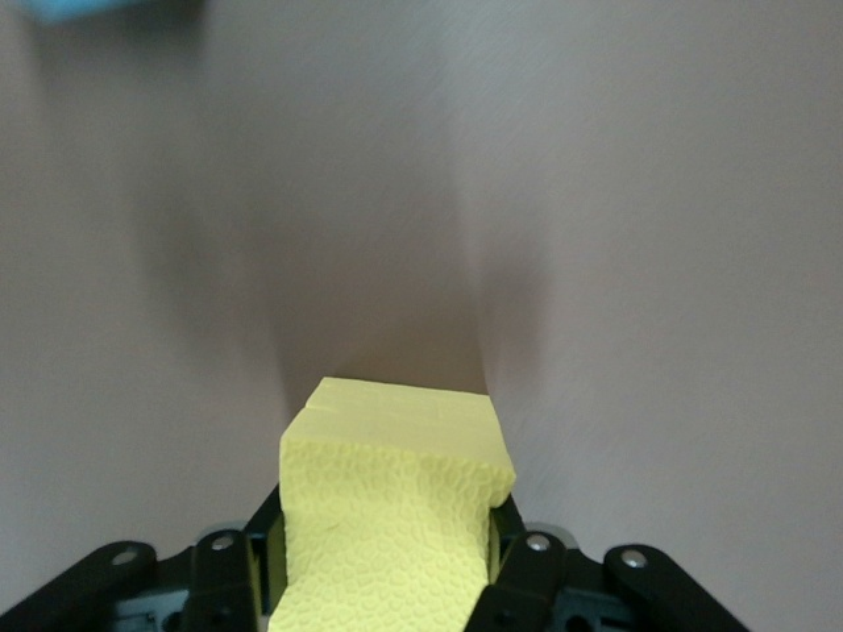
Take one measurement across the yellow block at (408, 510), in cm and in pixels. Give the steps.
True span: about 5.2 cm
Opposite edges: (282, 503), (487, 515)
Span in pixels = sqrt((487 - 282)^2 + (515 - 503)^2) = 205 px
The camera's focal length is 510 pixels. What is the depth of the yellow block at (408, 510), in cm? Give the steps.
Distance = focal length * true span / span in pixels = 510 * 5.2 / 205 = 12.9 cm
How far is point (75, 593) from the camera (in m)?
0.096
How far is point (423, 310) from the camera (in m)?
0.183
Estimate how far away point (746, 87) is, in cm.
16.7
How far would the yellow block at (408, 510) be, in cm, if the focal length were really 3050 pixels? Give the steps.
Distance = focal length * true span / span in pixels = 3050 * 5.2 / 205 = 77.4 cm
